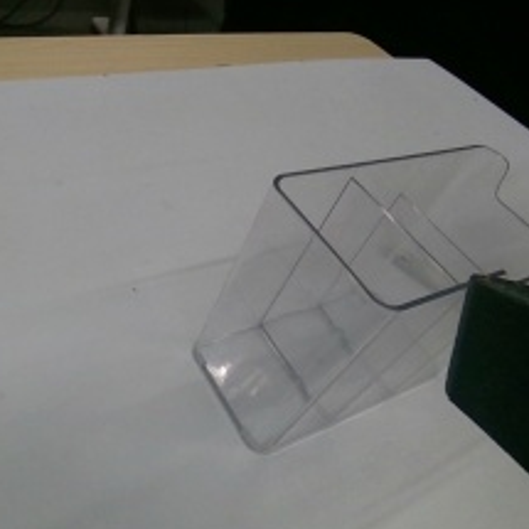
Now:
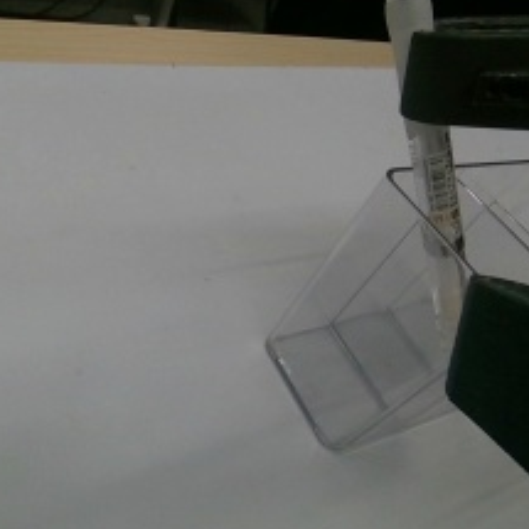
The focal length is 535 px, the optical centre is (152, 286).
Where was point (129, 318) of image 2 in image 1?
[54, 335]
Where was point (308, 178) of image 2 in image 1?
[241, 178]
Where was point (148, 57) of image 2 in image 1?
[83, 67]
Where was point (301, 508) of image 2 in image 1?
[227, 510]
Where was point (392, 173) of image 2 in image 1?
[280, 180]
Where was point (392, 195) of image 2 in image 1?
[281, 202]
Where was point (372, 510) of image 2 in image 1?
[299, 507]
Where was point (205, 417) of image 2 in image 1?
[131, 428]
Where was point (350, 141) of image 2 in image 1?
[285, 137]
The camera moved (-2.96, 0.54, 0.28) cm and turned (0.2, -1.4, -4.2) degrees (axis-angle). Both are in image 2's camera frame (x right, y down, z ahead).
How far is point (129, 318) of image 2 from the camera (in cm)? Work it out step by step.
Match in image 1: (54, 335)
Lens distortion: small
With the camera's turn undone = (54, 335) rotated by (-0.2, 1.4, 4.2) degrees = (64, 330)
Shift in x = 64 - 129 = -65 px
Pixels from centre = 64 - 152 = -88 px
Depth = (focal length × move right - pixels from centre × move ahead) / shift = (535 × (-2.96) - (-88) × 0.28) / (-65) = (-1583.6 - (-24.64)) / (-65) = -1558.96 / (-65) = 24.0 cm
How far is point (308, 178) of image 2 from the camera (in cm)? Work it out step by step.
Match in image 1: (241, 178)
Lens distortion: small
With the camera's turn undone = (241, 178) rotated by (-0.2, 1.4, 4.2) degrees = (262, 187)
Shift in x = 262 - 308 = -46 px
Pixels from centre = 262 - 152 = 110 px
Depth = (focal length × move right - pixels from centre × move ahead) / shift = (535 × (-2.96) - 110 × 0.28) / (-46) = (-1583.6 - 30.8) / (-46) = -1614.4 / (-46) = 35.1 cm
